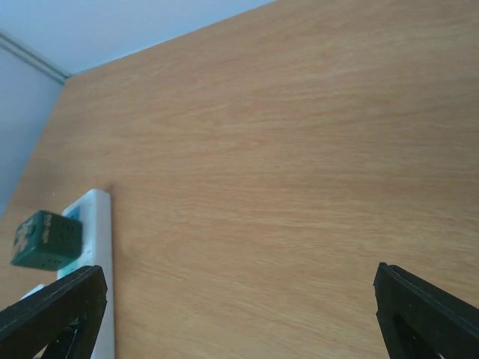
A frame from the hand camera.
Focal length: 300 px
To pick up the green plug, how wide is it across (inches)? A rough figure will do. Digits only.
3
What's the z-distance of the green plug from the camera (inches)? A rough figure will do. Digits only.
14
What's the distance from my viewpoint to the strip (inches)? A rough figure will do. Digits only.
15
